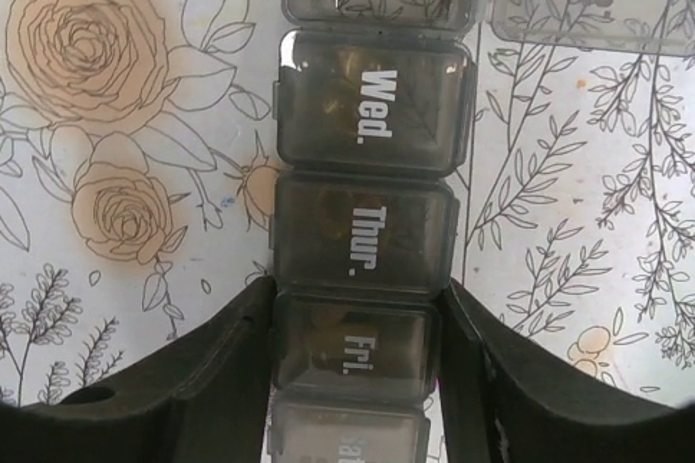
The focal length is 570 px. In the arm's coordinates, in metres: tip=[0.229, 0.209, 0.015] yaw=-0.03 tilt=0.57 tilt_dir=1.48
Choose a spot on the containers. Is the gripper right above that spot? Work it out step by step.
Containers: at (364, 233)
Where the gripper would land: (355, 285)
Offset right in the image ≈ 0.001 m
Offset up in the image ≈ 0.023 m
Image right, in the arm's axes = (cos(yaw), sin(yaw)) = (cos(-0.03), sin(-0.03)) = (1.000, -0.030)
Image up, in the arm's axes = (-sin(yaw), cos(yaw)) = (0.030, 1.000)
Move = offset right × image right + offset up × image up = 0.001 × (1.000, -0.030) + 0.023 × (0.030, 1.000) = (0.002, 0.023) m
Target = tip + move = (0.229, 0.209) + (0.002, 0.023) = (0.231, 0.232) m
Distance to move = √(0.002² + 0.023²) = 0.023 m
Lined up (within 0.02 m)? 0.023 ≥ 0.02, so no
